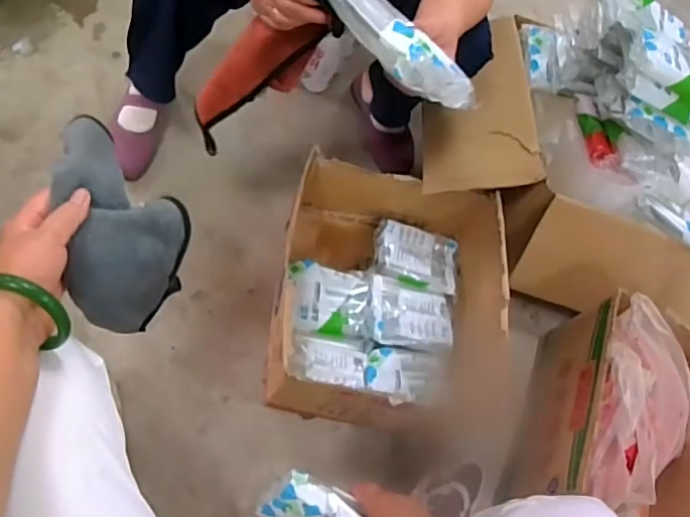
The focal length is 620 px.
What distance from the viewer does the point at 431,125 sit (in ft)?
3.449

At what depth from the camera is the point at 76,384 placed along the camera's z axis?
0.447 metres

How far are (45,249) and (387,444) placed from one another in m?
0.714

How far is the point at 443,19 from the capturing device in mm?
681

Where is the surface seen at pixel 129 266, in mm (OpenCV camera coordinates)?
(-175, 5, 485)

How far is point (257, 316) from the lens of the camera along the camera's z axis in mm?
987

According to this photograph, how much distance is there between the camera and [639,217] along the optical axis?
1.019 meters

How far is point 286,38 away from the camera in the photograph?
26.60 inches

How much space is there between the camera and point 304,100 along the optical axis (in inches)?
46.38

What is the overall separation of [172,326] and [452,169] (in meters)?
0.513

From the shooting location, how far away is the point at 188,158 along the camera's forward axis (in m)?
1.053

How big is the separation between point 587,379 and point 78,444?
733mm

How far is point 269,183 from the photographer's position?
1.091 meters

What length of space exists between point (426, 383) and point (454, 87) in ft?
1.784

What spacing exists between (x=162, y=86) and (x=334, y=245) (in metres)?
0.391

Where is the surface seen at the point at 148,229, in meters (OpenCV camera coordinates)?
(-0.161, -0.025, 0.493)

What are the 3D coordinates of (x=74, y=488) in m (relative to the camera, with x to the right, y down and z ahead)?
(-0.200, 0.174, 0.412)
